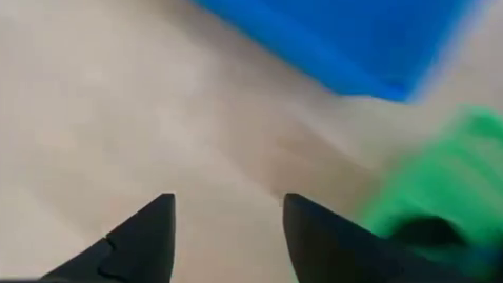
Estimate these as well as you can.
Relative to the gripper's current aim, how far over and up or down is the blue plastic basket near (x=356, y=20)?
Slide 8.8 cm right and 5.7 cm up.
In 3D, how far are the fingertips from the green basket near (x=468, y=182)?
About 18.0 cm.
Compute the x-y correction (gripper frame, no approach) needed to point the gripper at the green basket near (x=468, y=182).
You'd move 15.1 cm right and 3.5 cm down.
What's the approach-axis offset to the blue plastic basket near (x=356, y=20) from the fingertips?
13.7 cm ahead.
